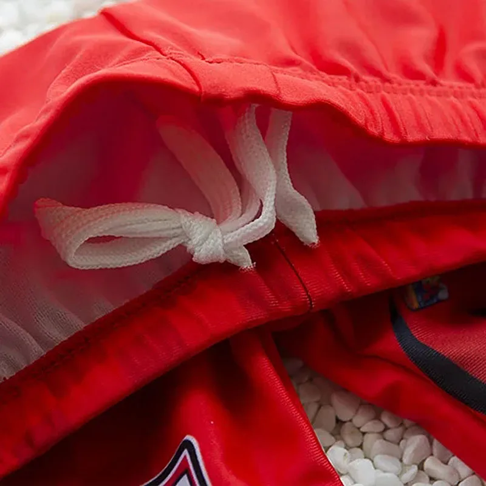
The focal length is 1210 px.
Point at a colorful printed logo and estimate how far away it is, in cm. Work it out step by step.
Pixel: (425, 293)
Edges: (405, 299), (446, 287)
Size in the image = sqrt((446 - 405)^2 + (299 - 287)^2) = 43 px
Real size: about 1.8 cm
Depth = focal length * real size / size in the image = 1210 * 1.8 / 43 = 50.7 cm
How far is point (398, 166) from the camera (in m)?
0.51
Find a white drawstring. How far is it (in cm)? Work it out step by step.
Pixel: (183, 225)
Edges: (57, 247), (288, 174)
Size in the image = sqrt((288 - 57)^2 + (247 - 174)^2) = 242 px
Real size: about 9.0 cm
Depth = focal length * real size / size in the image = 1210 * 9.0 / 242 = 45.0 cm
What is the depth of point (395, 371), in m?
0.49
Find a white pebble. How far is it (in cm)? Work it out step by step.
Pixel: (387, 463)
Edges: (373, 458), (401, 468)
Size in the image = sqrt((401 - 373)^2 + (468 - 458)^2) = 30 px
Real size: about 1.2 cm
Depth = focal length * real size / size in the image = 1210 * 1.2 / 30 = 48.4 cm
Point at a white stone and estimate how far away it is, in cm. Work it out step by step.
Pixel: (385, 449)
Edges: (371, 448), (401, 451)
Size in the image = sqrt((401 - 371)^2 + (451 - 448)^2) = 30 px
Real size: about 1.2 cm
Depth = focal length * real size / size in the image = 1210 * 1.2 / 30 = 48.4 cm
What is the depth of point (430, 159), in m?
0.52
